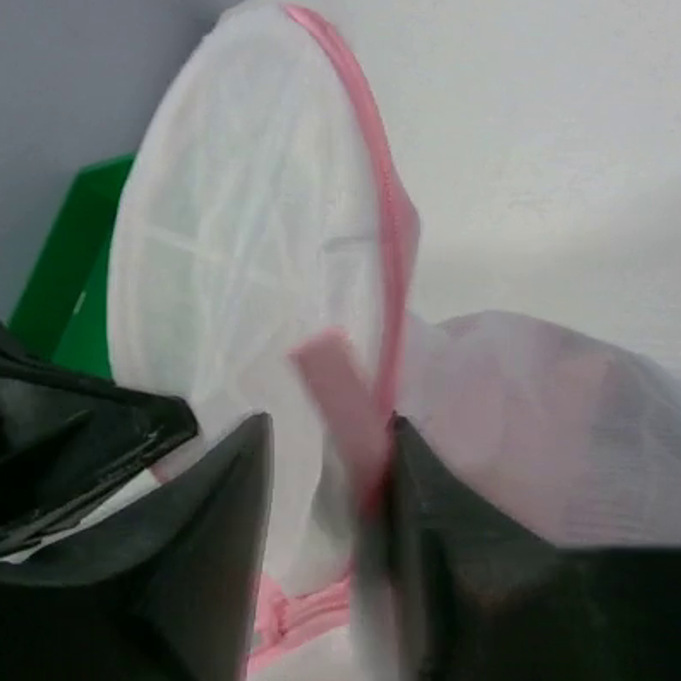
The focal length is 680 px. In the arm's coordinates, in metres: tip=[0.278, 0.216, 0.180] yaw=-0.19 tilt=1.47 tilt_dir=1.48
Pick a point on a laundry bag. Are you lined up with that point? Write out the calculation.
Laundry bag: pixel (265, 239)
Going straight down, the gripper lands at: (653, 570)
Error right in the picture ≈ -0.018 m
Error up in the picture ≈ 0.061 m
Picture right, in the arm's axes = (cos(yaw), sin(yaw)) = (cos(-0.19), sin(-0.19)) = (0.982, -0.189)
Picture up, in the arm's axes = (-sin(yaw), cos(yaw)) = (0.189, 0.982)
Move = error right × picture right + error up × picture up = -0.018 × (0.982, -0.189) + 0.061 × (0.189, 0.982) = (-0.006, 0.063) m
New position = tip + move = (0.278, 0.216) + (-0.006, 0.063) = (0.272, 0.279) m
Length of the move = √((-0.006)² + 0.063²) = 0.063 m
Lined up (within 0.02 m)? 0.063 ≥ 0.02, so no
